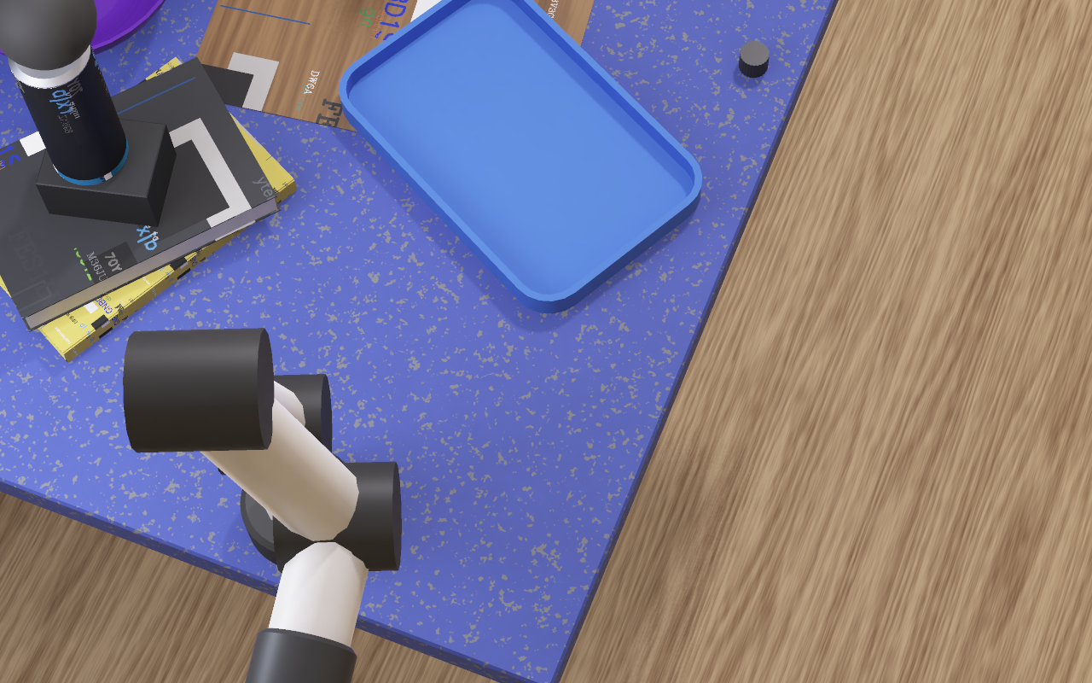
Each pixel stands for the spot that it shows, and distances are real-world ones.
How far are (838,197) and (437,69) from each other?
956 millimetres

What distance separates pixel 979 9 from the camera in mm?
2618

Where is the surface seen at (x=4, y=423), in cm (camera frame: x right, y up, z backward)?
(-37.6, -5.7, -154.0)

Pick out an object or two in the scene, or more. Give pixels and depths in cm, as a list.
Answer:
- book [123, 253]: 155.3 cm
- can [75, 119]: 144.7 cm

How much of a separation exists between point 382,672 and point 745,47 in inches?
35.88

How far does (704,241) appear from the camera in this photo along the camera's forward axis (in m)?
1.588

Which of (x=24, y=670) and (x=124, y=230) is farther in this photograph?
(x=24, y=670)

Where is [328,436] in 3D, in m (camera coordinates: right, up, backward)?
(-0.134, -0.059, -1.367)

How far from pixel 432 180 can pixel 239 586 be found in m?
0.846

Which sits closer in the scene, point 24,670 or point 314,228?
point 314,228

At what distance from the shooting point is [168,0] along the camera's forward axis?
1688 millimetres

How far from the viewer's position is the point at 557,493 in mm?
1507

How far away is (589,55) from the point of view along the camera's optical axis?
163.4 centimetres

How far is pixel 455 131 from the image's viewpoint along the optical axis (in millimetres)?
1628

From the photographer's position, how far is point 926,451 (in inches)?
93.59

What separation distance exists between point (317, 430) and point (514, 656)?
23.0 cm

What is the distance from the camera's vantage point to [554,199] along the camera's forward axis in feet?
5.253
